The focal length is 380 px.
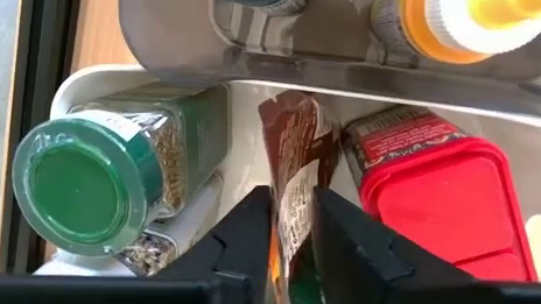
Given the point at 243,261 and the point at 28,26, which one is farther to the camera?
the point at 28,26

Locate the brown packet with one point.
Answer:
(294, 145)

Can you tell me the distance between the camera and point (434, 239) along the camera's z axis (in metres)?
0.127

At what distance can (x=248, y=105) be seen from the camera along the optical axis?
205 mm

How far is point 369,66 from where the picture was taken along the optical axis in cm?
19.3

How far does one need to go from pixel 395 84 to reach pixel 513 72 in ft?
0.200

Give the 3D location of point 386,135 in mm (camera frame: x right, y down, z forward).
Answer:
(46, -7, 153)

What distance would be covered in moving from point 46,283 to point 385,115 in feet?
0.547

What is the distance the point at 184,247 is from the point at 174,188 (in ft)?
0.132

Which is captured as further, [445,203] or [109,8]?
[109,8]

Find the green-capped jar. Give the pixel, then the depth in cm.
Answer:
[93,185], 10.6 cm

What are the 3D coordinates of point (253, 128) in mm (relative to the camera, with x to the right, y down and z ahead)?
(-10, -13, 209)

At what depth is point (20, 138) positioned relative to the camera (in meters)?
0.207

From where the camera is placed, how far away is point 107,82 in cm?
13.2

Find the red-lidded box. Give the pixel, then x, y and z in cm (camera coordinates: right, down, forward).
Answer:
[437,197], at (5.3, 1.4, 12.3)

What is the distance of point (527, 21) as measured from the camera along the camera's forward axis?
0.090 m

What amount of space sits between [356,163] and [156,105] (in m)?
0.079

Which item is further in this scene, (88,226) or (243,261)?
(88,226)

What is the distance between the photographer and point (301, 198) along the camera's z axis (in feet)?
0.394

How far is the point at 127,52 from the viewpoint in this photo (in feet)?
0.666
